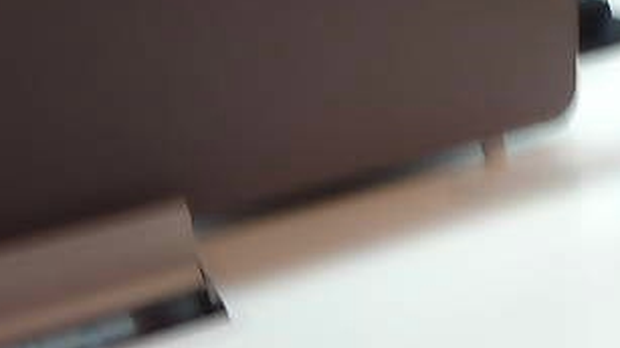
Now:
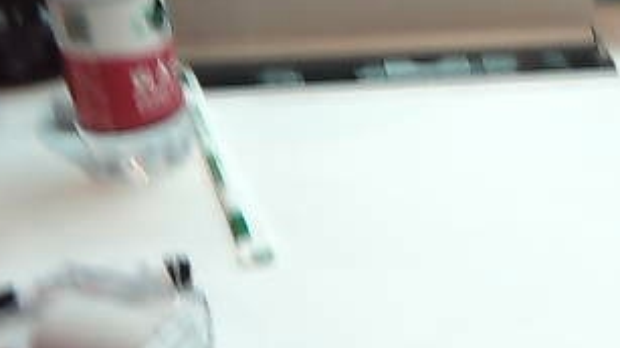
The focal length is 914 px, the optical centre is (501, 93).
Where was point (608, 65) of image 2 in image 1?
[220, 310]
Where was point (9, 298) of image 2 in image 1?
out of view
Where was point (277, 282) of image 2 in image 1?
out of view
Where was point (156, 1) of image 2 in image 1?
out of view
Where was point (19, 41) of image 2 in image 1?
out of view
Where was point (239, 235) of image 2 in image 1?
out of view
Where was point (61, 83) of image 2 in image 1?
out of view
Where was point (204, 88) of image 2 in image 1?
out of view
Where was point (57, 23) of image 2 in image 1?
out of view
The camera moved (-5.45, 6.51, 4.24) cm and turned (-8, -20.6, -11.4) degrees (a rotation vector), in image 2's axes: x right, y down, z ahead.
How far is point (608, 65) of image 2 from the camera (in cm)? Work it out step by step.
In image 1: (220, 310)
Lens distortion: small
With the camera's turn undone = (220, 310) rotated by (8, 20.6, 11.4) degrees = (535, 147)
Parallax in y = 147 - 65 = 82 px
Pixels from centre = 147 - 93 = 54 px
Depth = (focal length * move down - pixels from centre * move ahead) / parallax = (914 * 6.51 - 54 * 4.24) / 82 = (5950.14 - 228.96) / 82 = 5721.18 / 82 = 69.8 cm
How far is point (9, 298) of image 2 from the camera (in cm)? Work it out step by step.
In image 1: out of view, so can't triangulate
Estimated depth ~ 44.4 cm
